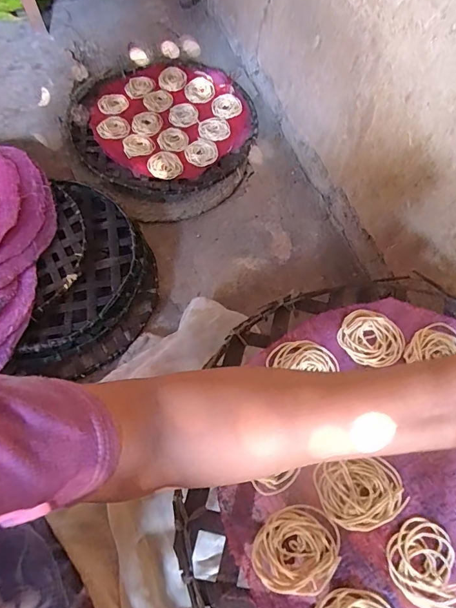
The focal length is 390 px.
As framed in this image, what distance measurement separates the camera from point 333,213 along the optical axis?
0.78 meters

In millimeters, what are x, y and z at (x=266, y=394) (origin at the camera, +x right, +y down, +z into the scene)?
(27, 62, 269)

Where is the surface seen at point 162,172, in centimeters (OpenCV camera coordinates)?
(-13.5, -27.0, 80.8)

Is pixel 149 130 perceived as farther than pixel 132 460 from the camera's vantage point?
Yes

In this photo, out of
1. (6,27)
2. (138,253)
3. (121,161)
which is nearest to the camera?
(138,253)

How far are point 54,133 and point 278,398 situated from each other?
2.757 ft

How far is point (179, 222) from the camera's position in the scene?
78.9 centimetres

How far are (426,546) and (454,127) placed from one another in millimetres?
460

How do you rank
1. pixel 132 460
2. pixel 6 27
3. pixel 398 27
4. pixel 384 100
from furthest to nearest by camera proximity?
1. pixel 6 27
2. pixel 384 100
3. pixel 398 27
4. pixel 132 460

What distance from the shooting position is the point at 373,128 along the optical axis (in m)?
0.61

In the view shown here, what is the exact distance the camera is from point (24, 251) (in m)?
0.68

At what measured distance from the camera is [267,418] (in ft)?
0.87

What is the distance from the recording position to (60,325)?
635 millimetres

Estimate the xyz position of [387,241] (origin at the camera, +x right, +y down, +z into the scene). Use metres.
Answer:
(0.270, -0.105, 0.659)

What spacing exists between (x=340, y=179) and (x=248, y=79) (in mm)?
419

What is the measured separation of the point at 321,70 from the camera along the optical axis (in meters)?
0.70

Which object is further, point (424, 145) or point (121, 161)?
point (121, 161)

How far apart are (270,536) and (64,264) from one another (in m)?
0.55

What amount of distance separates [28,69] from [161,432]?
1.04 m

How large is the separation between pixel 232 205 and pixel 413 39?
1.342 ft

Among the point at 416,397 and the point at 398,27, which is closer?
the point at 416,397

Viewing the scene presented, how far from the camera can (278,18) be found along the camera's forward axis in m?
0.78

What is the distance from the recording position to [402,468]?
360 millimetres
